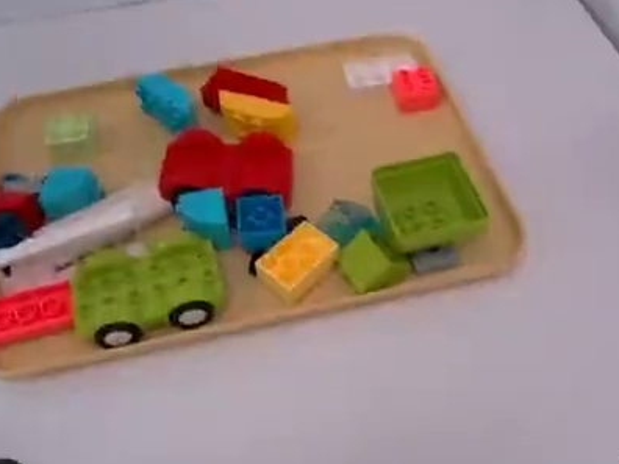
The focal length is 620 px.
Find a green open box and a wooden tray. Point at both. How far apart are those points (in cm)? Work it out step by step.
Green open box: pixel (430, 205), depth ≈ 42.8 cm
Wooden tray: pixel (349, 53), depth ≈ 55.7 cm
Gap in the image plane ≈ 15.9 cm
Depth gap = 55.7 − 42.8 = 12.9 cm
Total distance = √(gap in the image plane² + depth gap²) = √(15.9² + 12.9²) = 20.5 cm
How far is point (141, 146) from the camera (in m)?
0.499
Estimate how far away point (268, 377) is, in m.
0.386
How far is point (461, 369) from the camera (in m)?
0.386
